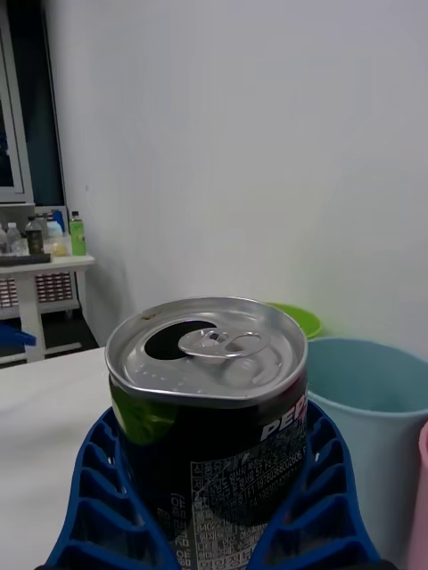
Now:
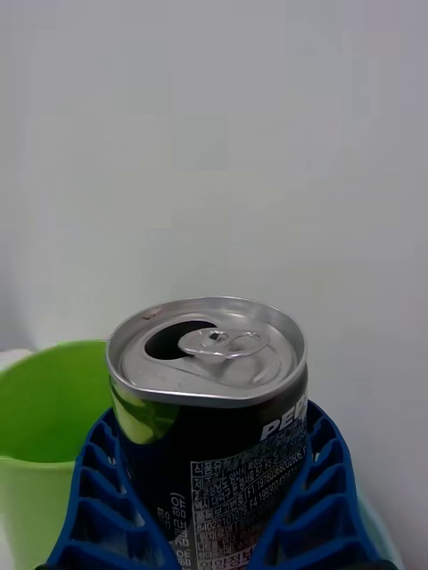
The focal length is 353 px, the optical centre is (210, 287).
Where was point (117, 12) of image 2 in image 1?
[288, 111]
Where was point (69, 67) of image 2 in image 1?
[251, 139]
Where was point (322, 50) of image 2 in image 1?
[410, 133]
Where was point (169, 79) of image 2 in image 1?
[321, 147]
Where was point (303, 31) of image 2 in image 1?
[400, 125]
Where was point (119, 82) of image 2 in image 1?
[287, 148]
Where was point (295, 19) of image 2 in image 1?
[395, 119]
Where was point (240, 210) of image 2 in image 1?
[364, 216]
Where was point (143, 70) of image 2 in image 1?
[304, 142]
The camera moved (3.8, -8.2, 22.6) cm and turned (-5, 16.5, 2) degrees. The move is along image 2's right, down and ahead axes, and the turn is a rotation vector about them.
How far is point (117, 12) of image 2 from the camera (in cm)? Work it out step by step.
Match in image 1: (288, 111)
Lens distortion: too large to triangulate
Estimated depth ~ 30.6 cm
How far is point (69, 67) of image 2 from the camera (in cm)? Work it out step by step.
Match in image 1: (251, 139)
Lens distortion: too large to triangulate
Estimated depth ~ 38.4 cm
